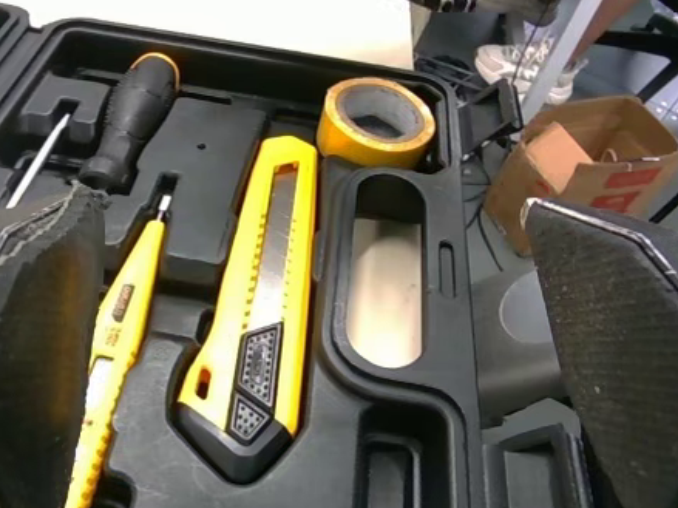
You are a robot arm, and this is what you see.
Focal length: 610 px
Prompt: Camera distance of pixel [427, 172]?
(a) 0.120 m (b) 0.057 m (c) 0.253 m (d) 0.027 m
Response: (c) 0.253 m

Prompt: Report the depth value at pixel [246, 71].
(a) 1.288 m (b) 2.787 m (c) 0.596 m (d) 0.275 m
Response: (d) 0.275 m

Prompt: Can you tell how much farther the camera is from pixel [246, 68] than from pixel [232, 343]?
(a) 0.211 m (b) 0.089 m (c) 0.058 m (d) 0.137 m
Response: (b) 0.089 m

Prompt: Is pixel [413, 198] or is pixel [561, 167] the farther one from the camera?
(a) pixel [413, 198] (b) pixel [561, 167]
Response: (b) pixel [561, 167]

